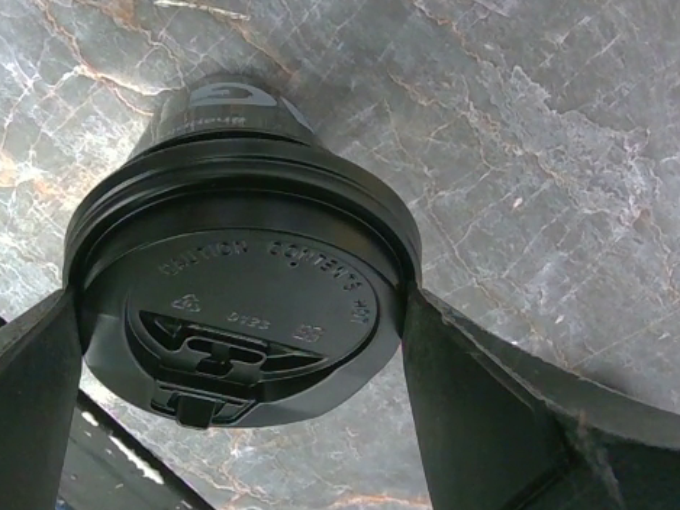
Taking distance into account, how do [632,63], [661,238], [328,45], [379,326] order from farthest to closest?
1. [661,238]
2. [632,63]
3. [328,45]
4. [379,326]

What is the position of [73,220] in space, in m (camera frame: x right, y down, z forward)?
(-0.060, -0.008, 0.134)

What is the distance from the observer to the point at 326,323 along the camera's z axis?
0.149 metres

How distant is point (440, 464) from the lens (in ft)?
0.405

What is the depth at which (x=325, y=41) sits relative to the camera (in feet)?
0.766

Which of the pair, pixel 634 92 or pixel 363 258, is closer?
pixel 363 258

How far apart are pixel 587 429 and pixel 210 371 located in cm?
10.7

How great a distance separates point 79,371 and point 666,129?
251 millimetres

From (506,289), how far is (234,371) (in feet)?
0.596

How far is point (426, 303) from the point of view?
0.135 m

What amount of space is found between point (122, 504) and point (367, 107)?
0.264 metres

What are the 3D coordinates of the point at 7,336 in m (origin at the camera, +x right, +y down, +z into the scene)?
(-0.059, 0.015, 0.104)

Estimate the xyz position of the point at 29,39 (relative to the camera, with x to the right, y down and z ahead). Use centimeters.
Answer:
(-11.4, -7.9, 21.4)

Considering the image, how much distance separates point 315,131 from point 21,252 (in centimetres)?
13.9

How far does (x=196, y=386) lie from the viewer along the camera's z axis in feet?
0.521

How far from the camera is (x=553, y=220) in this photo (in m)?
0.292

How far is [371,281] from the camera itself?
14.0 centimetres

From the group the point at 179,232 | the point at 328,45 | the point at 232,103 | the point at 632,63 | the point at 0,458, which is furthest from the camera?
the point at 632,63

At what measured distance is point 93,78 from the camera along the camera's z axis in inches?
8.88

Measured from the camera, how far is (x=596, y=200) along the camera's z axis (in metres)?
0.290

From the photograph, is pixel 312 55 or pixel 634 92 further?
pixel 634 92

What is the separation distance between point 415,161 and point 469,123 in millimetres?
26
